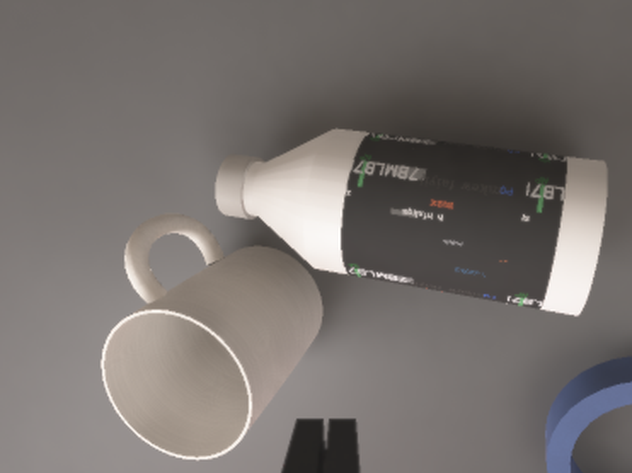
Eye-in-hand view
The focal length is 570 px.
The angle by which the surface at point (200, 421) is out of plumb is 0 deg.
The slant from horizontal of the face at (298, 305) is 88 deg.
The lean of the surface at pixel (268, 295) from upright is 1 deg.
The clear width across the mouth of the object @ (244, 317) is 0.07 m.
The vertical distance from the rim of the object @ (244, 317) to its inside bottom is 0.09 m.
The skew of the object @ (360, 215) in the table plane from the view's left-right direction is 3 deg.
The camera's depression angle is 63 deg.
